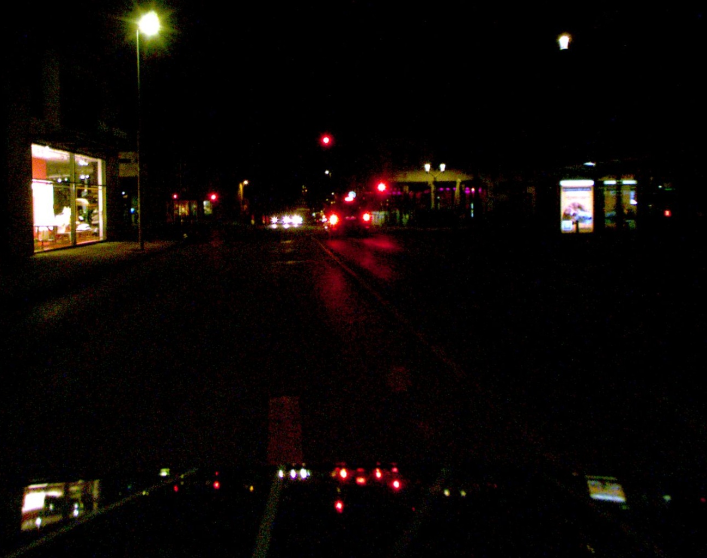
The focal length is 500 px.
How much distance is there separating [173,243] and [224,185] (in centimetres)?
3284

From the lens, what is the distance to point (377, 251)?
17573mm

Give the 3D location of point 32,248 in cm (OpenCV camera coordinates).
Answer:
(-1000, -89, 1419)

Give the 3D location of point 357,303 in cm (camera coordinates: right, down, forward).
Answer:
(1, 39, 854)

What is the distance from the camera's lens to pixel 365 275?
39.0 ft

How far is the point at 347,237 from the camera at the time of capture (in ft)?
82.2

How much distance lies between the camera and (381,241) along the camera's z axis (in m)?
22.0

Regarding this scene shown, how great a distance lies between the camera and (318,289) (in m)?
9.99

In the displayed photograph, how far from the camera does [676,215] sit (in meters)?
15.5

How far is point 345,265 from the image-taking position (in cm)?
1378

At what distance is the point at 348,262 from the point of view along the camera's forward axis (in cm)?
1455

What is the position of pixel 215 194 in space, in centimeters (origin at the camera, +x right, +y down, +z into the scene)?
(-1424, -861, 4852)

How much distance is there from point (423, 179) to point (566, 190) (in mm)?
20690

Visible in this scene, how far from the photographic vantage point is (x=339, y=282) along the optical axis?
10.9m
